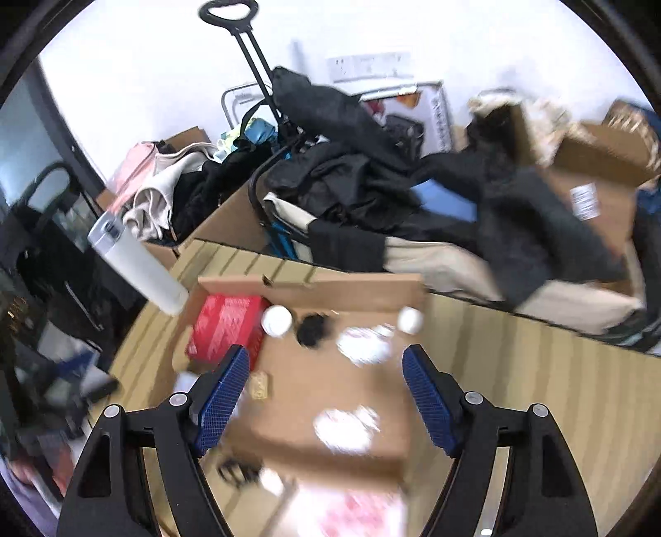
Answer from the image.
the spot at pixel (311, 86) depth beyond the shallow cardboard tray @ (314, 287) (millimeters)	163
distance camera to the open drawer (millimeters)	no open drawer in view
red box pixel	(225, 329)
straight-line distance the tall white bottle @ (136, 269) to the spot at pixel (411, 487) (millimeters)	470
